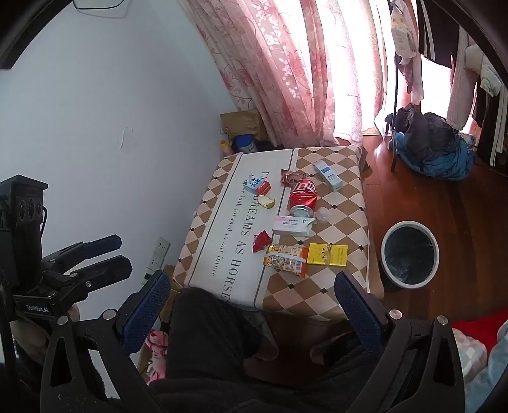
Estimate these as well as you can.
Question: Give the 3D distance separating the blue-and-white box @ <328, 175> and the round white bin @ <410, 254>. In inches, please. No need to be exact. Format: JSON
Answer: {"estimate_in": 21}

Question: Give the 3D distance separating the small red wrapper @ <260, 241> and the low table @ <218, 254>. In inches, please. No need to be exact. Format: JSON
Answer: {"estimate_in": 6}

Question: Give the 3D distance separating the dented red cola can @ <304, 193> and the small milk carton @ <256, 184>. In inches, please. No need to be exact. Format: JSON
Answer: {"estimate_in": 7}

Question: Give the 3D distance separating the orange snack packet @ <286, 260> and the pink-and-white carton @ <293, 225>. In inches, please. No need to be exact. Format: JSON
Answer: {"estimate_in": 4}

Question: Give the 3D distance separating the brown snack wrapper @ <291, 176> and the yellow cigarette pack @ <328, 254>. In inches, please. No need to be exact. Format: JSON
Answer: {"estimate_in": 11}

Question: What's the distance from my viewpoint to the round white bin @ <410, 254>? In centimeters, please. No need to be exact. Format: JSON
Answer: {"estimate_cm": 63}

